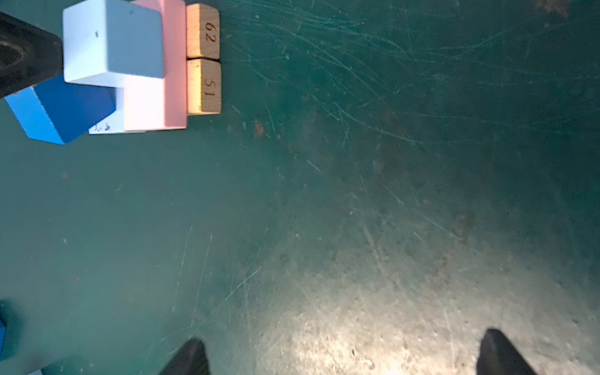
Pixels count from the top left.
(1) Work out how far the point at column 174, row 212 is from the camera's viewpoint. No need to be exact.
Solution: 24 centimetres
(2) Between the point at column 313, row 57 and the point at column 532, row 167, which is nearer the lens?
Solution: The point at column 532, row 167
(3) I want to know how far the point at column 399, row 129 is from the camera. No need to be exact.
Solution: 17 centimetres
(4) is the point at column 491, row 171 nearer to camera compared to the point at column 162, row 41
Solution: Yes
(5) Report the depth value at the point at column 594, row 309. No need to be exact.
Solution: 14 centimetres
